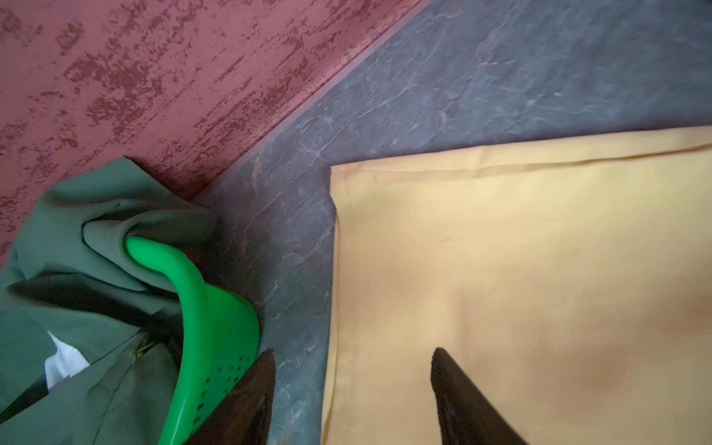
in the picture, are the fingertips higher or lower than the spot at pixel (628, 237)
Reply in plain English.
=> The fingertips are lower in the picture.
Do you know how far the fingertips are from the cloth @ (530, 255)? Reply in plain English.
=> The Euclidean distance from the gripper fingertips to the cloth @ (530, 255) is 14.9cm.
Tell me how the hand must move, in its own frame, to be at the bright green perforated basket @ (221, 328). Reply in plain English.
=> Measured from the fingertips in the gripper's frame, the bright green perforated basket @ (221, 328) lies 9.5cm left, 5.7cm down and 6.5cm forward.
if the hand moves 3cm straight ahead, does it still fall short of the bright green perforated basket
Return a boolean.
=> True
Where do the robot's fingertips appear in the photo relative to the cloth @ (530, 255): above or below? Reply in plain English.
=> The robot's fingertips appear below the cloth @ (530, 255) in the photo.
